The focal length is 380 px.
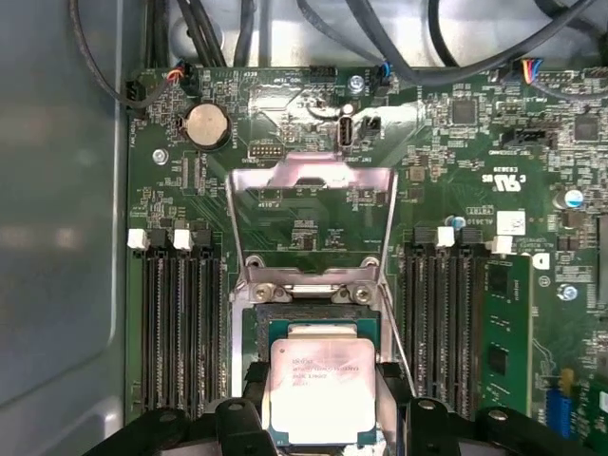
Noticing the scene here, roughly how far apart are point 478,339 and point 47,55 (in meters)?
0.208

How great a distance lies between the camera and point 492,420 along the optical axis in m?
0.104

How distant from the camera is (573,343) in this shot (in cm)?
17.6

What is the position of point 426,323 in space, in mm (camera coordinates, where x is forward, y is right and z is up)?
(176, 58, -43)

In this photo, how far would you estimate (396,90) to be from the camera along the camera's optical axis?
0.592 ft

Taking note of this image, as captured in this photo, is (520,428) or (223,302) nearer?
(520,428)

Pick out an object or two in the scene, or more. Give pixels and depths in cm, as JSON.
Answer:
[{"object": "cpu cover", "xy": [328, 177], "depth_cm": 18.0}]

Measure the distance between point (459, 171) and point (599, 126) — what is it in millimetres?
70

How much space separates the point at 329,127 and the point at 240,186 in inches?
2.00

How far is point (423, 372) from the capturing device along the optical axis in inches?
6.94

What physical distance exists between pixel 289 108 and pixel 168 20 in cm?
8.7

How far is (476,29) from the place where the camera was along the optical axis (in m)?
0.193

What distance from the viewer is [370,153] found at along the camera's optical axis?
0.180 m

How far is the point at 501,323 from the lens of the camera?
0.519 feet

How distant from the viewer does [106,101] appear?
170 millimetres

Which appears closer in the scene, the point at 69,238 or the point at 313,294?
the point at 69,238

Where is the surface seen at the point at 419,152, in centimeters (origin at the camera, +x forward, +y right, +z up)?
(18.0, 5.6, 3.8)

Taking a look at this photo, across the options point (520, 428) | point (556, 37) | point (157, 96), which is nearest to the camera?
point (520, 428)
